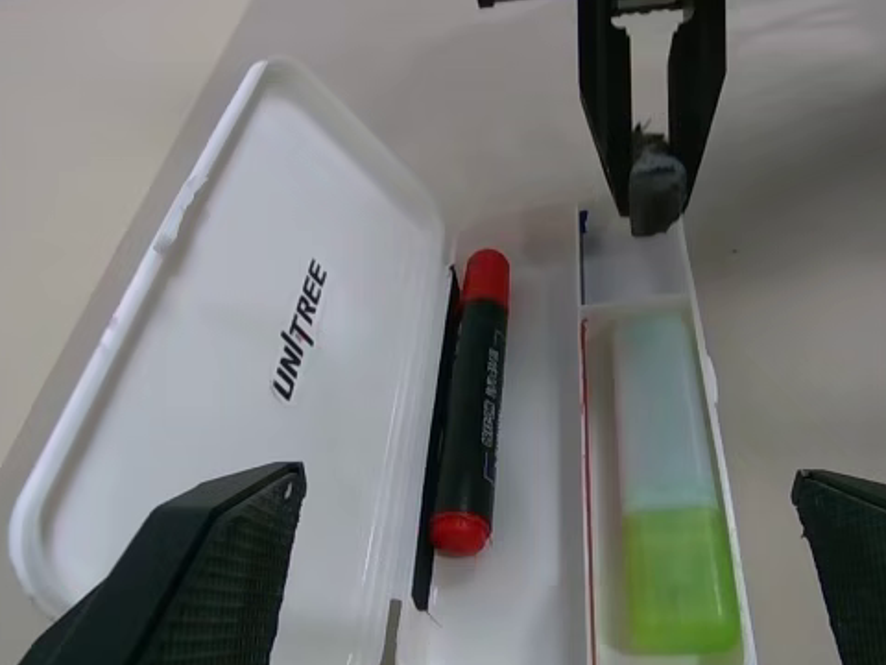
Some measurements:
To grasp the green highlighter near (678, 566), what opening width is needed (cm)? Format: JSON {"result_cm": 2.7}
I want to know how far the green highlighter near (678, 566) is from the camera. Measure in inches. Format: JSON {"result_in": 7.7}
